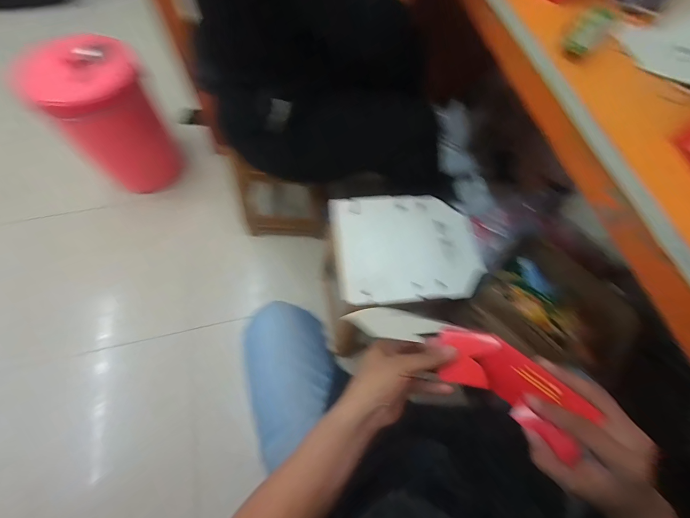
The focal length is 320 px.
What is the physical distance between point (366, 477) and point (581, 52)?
2.448 ft

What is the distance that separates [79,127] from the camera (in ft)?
3.763

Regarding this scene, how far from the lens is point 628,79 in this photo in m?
0.528

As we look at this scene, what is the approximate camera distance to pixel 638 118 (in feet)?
1.660

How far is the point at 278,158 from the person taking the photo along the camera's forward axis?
878 mm

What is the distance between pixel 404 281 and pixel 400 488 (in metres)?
0.459

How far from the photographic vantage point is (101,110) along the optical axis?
1148mm

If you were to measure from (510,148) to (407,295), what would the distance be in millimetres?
850

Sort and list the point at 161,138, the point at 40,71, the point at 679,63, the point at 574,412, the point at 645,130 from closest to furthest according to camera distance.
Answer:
the point at 574,412
the point at 645,130
the point at 679,63
the point at 40,71
the point at 161,138

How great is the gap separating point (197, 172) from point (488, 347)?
5.159 ft

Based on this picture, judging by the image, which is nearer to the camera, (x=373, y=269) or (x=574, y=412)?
(x=574, y=412)

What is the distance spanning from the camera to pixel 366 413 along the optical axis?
1.115 feet

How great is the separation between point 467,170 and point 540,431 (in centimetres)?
113.0

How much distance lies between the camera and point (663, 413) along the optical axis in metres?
0.892

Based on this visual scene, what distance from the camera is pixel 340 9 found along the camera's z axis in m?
0.685

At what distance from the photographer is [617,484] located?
28.3cm

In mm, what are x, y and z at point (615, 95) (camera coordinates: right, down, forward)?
(450, -272, 537)

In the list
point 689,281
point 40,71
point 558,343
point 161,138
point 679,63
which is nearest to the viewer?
point 689,281

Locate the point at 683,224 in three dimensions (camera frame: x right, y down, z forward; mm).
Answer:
(496, -52, 473)

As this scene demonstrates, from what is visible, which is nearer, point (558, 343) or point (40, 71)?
point (558, 343)

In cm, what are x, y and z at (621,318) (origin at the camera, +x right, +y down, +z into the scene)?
(74.5, 16.0, 86.9)

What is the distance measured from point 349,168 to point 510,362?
72.3 centimetres
